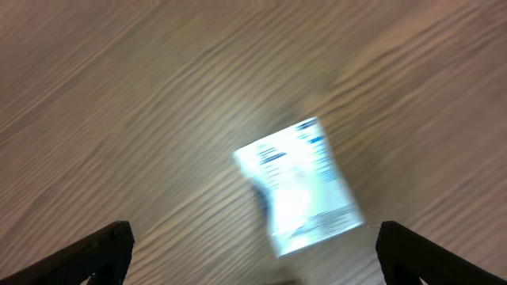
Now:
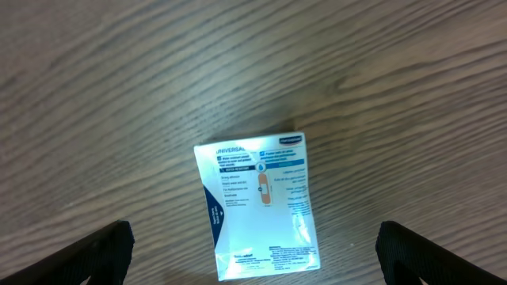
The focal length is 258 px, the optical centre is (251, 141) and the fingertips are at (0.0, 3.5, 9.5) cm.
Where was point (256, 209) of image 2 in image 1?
[294, 186]
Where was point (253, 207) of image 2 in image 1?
[290, 185]
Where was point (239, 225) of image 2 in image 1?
[285, 203]
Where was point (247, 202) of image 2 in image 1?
[285, 183]
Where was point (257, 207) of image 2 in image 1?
[294, 184]
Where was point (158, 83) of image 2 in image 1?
[200, 118]
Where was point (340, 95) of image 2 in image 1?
[335, 90]
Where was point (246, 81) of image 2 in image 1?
[263, 99]
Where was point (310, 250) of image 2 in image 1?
[348, 209]
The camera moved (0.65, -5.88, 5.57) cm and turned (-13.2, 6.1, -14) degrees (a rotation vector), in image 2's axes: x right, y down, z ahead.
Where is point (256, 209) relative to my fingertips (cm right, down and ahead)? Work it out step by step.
In image 1: (294, 186)
Lens distortion: small
With the camera's turn undone = (294, 186) rotated by (13.2, -6.1, 14) degrees = (261, 132)
Disparity in y = 132 − 209 = -77 px
Pixels from centre = 132 − 141 = -9 px
Depth = (focal length × move down − pixels from centre × move ahead) ÷ disparity = (258 × (-5.88) − (-9) × 5.57) ÷ (-77) = (-1517.04 − (-50.13)) ÷ (-77) = -1466.91 ÷ (-77) = 19.1 cm
Right of the camera = (x − centre x) × depth ÷ focal length = (256 − 251) × 19.1 ÷ 258 = 0.4 cm
Down from the camera = (y − centre y) × depth ÷ focal length = (209 − 141) × 19.1 ÷ 258 = 5.0 cm
Offset = (right, down, depth) − fingertips = (0.4, 5.0, 19.1) − (0.0, 3.5, 9.5) = (0.4, 1.5, 9.6) cm
Between the fingers? no
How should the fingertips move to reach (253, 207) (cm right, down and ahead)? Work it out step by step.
In image 1: (290, 185)
Lens distortion: small
With the camera's turn undone = (290, 185) rotated by (13.2, -6.1, 14) degrees = (258, 130)
Disparity in y = 130 − 207 = -77 px
Pixels from centre = 130 − 141 = -11 px
Depth = (focal length × move down − pixels from centre × move ahead) ÷ disparity = (258 × (-5.88) − (-11) × 5.57) ÷ (-77) = (-1517.04 − (-61.27)) ÷ (-77) = -1455.77 ÷ (-77) = 18.9 cm
Right of the camera = (x − centre x) × depth ÷ focal length = (253 − 251) × 18.9 ÷ 258 = 0.1 cm
Down from the camera = (y − centre y) × depth ÷ focal length = (207 − 141) × 18.9 ÷ 258 = 4.8 cm
Offset = (right, down, depth) − fingertips = (0.1, 4.8, 18.9) − (0.0, 3.5, 9.5) = (0.1, 1.3, 9.4) cm
Between the fingers? no
